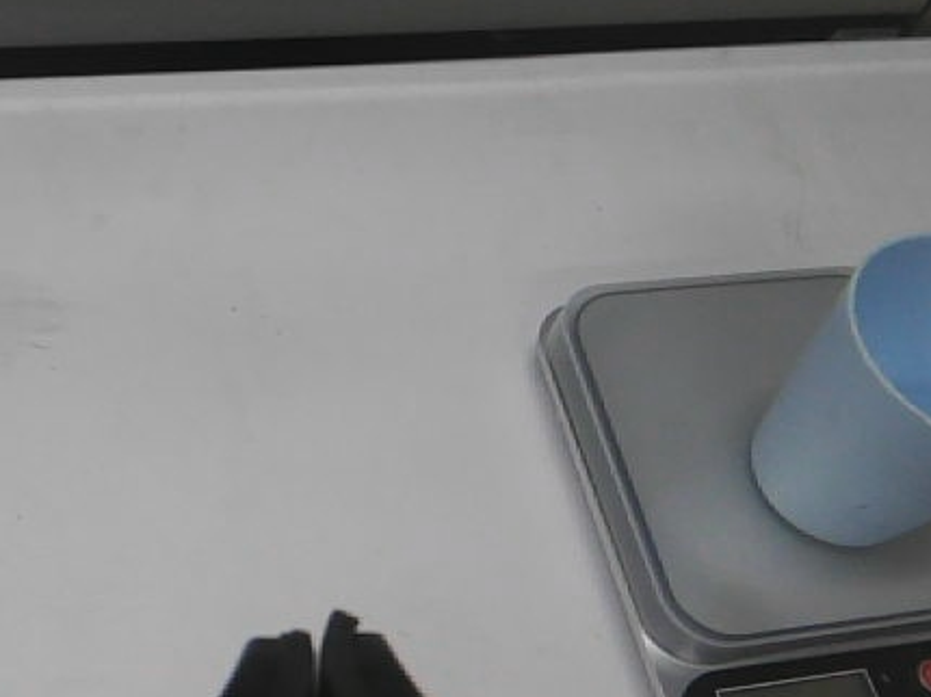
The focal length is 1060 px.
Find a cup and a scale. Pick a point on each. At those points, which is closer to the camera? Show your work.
Cup: pixel (882, 434), depth ≈ 29.6 cm
Scale: pixel (828, 680), depth ≈ 34.9 cm
Depths: 29.6 < 34.9
Answer: cup
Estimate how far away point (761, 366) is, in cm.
38.4
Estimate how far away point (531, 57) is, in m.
0.516
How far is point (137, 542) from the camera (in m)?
0.363
